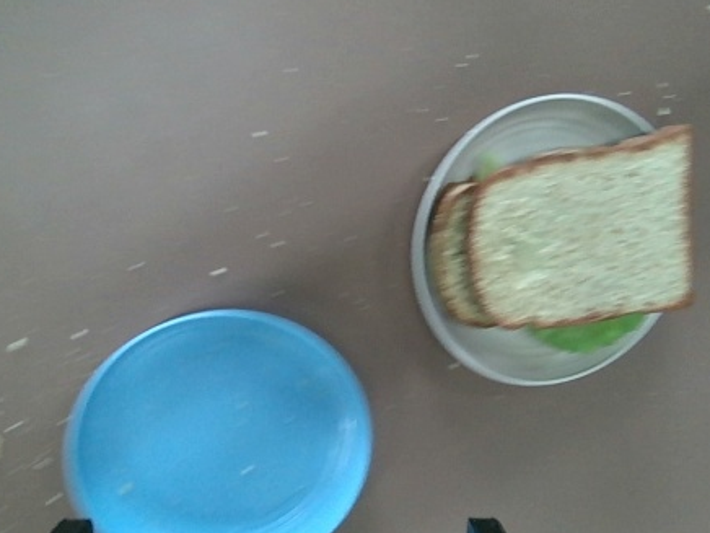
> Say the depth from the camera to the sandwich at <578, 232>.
38.9 centimeters
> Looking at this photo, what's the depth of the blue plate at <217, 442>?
42.4 centimeters
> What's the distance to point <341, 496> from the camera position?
43.7 centimeters
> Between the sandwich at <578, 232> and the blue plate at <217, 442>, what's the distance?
27.2 centimeters
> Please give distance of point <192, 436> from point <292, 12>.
28.1 centimeters
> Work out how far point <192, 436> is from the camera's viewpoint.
41.9 centimeters
